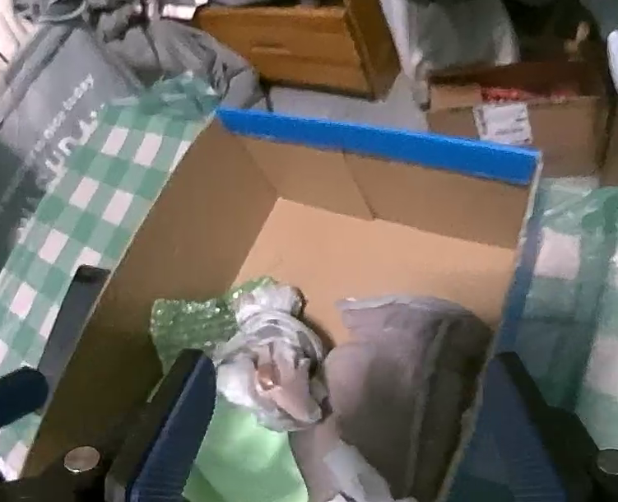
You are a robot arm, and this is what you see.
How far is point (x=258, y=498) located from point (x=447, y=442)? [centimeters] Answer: ~11.8 centimeters.
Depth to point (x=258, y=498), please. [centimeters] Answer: ~28.3 centimeters.
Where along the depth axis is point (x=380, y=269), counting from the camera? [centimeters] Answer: ~36.8 centimeters.
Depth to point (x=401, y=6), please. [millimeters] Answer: ~643 millimeters.
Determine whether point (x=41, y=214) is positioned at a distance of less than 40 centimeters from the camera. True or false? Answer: False.
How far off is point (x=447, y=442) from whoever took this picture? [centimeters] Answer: ~26.2 centimeters.
